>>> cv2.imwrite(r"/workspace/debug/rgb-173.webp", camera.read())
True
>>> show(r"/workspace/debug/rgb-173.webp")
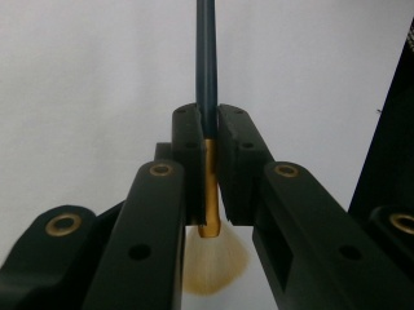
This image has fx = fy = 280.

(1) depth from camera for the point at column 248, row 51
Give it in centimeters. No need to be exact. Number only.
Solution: 20
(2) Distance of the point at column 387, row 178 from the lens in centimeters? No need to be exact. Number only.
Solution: 19
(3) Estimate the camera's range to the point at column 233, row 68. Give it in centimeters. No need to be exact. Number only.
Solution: 19
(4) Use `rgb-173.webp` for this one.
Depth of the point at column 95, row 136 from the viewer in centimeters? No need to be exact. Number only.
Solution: 16
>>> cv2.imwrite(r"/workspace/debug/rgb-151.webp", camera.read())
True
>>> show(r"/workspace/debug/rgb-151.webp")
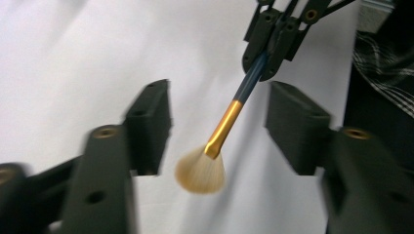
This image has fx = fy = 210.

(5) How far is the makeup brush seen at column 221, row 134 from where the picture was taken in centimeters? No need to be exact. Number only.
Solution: 13
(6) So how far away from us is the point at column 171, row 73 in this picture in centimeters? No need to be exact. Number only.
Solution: 20
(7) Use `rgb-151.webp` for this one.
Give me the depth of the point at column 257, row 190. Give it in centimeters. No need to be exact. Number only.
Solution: 17
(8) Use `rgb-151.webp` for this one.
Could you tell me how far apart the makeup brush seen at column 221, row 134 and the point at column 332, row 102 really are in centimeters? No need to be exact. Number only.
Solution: 13
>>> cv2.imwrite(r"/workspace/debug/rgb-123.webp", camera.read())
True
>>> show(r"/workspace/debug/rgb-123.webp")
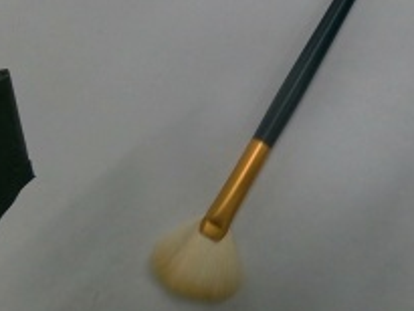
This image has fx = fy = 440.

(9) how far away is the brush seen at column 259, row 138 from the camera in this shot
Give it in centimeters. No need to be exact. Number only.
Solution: 15
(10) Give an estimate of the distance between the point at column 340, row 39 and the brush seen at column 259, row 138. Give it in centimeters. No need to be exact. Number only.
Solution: 5
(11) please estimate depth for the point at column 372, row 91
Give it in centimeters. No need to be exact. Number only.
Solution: 15
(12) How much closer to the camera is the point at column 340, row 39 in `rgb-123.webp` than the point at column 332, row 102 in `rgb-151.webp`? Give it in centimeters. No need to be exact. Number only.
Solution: 4
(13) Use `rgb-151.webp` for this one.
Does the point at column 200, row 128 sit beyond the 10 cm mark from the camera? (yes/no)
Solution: Yes
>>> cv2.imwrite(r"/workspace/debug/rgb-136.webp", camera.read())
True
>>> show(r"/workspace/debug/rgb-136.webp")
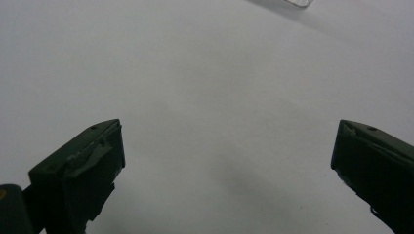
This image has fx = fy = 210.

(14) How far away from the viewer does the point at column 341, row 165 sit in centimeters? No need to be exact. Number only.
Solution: 8
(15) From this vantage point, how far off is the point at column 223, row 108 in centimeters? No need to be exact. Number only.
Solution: 17
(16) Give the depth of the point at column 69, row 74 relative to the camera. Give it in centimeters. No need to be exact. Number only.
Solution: 19
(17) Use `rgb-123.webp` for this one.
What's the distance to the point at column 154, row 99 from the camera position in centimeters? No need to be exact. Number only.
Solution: 15
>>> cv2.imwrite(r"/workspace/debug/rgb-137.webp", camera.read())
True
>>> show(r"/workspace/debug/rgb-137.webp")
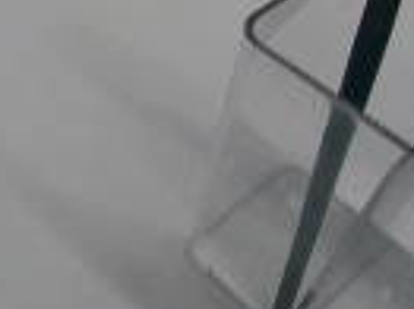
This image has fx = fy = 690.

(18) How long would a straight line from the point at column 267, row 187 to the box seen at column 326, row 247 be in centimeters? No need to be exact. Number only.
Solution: 2
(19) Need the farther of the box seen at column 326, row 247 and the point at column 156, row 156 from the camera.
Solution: point at column 156, row 156
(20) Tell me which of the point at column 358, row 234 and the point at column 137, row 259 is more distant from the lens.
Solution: point at column 137, row 259
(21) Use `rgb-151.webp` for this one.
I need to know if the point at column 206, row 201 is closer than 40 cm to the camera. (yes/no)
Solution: Yes
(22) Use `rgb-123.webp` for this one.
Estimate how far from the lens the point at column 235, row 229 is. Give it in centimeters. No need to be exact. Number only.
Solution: 15
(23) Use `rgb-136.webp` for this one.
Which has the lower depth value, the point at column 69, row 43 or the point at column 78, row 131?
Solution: point at column 78, row 131
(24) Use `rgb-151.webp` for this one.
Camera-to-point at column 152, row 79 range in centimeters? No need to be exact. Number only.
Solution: 20
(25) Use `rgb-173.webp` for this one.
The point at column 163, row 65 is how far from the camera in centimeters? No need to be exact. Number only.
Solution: 18
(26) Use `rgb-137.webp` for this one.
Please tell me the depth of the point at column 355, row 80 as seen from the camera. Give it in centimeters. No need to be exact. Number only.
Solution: 19
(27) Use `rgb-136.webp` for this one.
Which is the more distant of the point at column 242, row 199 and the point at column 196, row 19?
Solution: point at column 196, row 19
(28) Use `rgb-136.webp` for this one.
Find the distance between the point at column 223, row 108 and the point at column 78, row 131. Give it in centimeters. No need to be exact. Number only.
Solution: 12
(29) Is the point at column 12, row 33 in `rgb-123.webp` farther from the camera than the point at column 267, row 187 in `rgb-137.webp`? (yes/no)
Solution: No
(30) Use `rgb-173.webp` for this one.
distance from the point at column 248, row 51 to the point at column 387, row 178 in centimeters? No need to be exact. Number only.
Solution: 12
